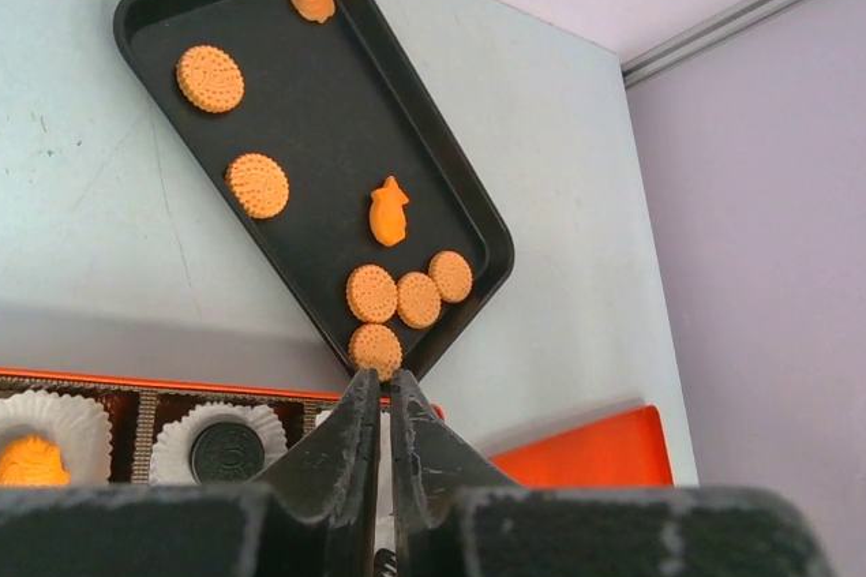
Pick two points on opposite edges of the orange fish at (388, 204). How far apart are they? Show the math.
Real size ≈ 6.3 cm
Edges: (386, 246), (391, 176)
Apparent size = √((391 - 386)² + (246 - 176)²) = 70 px
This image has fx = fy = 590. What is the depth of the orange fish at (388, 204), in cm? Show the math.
Depth = focal length × real size / apparent size = 590 × 6.3 / 70 = 53.1 cm
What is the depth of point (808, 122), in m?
0.71
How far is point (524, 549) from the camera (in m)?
0.03
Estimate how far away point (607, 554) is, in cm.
3.1
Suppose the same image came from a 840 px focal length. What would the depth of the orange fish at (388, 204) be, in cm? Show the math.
Depth = focal length × real size / apparent size = 840 × 6.3 / 70 = 75.6 cm
